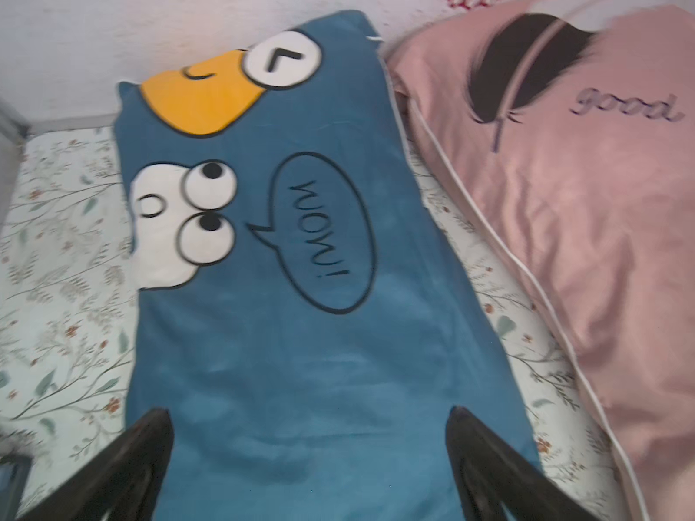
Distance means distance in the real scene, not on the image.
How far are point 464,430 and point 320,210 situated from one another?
0.760 ft

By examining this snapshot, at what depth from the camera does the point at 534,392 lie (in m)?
0.33

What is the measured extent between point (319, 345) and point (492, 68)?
0.33 m

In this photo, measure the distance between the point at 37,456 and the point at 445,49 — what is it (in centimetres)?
64.6

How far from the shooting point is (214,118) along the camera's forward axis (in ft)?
1.06

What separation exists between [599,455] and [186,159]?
20.45 inches

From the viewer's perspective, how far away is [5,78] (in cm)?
38.0

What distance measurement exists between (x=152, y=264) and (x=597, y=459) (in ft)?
1.59

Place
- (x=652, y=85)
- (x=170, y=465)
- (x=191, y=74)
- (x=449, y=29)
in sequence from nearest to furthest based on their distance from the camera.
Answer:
(x=170, y=465), (x=652, y=85), (x=191, y=74), (x=449, y=29)

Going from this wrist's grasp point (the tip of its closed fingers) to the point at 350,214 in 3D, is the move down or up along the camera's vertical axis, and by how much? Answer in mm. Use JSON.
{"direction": "up", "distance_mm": 94}

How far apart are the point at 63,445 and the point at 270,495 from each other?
262 mm

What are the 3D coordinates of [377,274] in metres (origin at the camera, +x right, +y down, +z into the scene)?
(0.027, 0.012, 0.283)

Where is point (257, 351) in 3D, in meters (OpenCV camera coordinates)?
(-0.082, 0.076, 0.257)

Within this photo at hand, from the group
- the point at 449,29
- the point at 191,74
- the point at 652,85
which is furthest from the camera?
the point at 449,29

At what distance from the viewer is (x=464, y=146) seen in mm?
348

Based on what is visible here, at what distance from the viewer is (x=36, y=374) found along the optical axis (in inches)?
12.52

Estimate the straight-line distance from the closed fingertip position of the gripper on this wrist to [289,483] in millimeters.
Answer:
180

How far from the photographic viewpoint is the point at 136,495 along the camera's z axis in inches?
2.75

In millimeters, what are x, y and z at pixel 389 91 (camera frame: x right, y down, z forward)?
(49, -194, 359)

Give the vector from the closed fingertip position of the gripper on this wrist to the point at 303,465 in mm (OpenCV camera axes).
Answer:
(-28, 104, 137)

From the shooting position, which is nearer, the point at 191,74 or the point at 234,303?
the point at 234,303

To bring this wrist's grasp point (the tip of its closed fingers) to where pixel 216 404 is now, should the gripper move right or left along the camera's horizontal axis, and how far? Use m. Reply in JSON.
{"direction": "left", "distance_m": 0.104}

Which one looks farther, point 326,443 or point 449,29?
point 449,29

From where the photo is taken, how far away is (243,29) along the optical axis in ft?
1.22

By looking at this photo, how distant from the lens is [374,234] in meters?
0.29

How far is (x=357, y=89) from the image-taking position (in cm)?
33.1

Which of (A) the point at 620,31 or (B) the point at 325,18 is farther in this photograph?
(B) the point at 325,18
